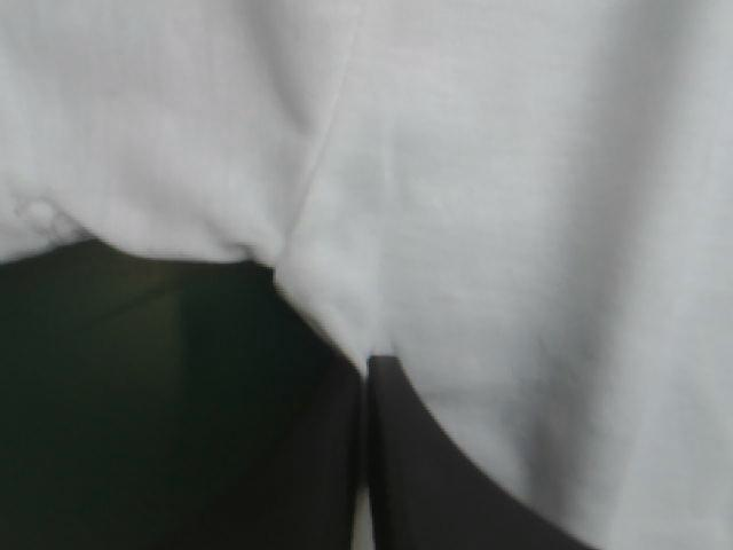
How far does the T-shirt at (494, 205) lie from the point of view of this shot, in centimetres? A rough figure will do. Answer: Approximately 12 cm.
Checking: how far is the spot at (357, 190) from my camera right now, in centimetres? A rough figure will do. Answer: Depth: 12 cm.
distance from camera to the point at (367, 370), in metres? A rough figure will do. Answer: It's roughly 0.11 m from the lens.
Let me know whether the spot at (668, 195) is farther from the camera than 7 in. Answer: Nope.
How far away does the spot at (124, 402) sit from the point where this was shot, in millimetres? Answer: Somewhere near 129 mm.
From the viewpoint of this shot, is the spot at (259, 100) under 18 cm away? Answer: Yep.
